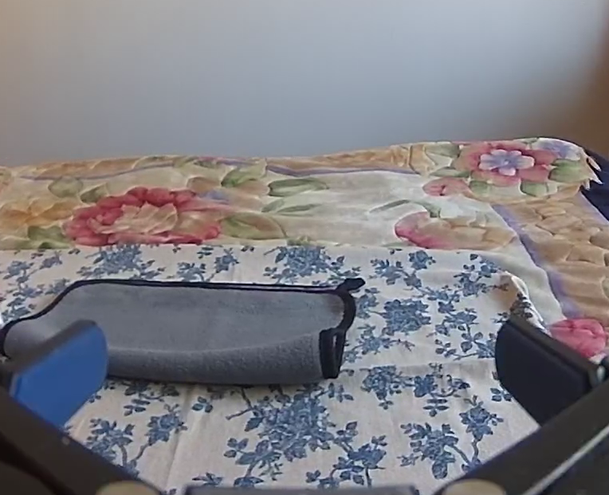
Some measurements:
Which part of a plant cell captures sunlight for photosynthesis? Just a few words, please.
The chloroplast
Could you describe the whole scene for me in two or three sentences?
A folded grey cloth with dark trim lies on a white fabric printed with blue flowers. Behind it is another fabric with large pink and red blooms, and a plain pale wall rises beyond. Two gripper fingers, one with a blue inner face and one dark, reach in from the lower sides.
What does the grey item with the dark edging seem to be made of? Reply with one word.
Fabric
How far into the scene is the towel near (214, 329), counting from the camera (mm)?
511
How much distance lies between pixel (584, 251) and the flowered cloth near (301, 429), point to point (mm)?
477
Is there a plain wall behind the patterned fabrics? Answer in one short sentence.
Yes, a plain, pale wall is behind them.
